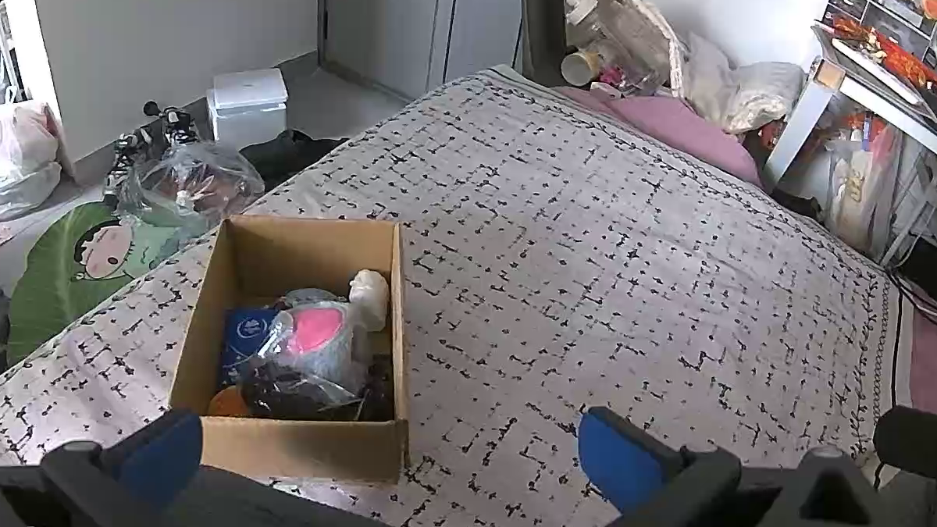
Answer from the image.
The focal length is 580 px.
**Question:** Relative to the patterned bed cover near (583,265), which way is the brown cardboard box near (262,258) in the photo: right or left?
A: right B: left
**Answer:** B: left

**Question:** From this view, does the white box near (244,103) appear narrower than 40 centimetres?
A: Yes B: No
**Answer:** A: Yes

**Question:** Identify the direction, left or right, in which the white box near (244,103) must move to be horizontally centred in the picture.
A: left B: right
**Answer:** B: right

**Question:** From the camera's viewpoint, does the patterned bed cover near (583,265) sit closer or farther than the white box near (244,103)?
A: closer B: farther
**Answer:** A: closer

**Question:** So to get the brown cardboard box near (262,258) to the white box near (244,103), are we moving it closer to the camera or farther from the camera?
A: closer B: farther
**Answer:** B: farther

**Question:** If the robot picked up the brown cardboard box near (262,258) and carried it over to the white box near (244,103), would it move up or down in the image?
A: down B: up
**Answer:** B: up

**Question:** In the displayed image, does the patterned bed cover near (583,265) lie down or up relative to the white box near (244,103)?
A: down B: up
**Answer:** A: down

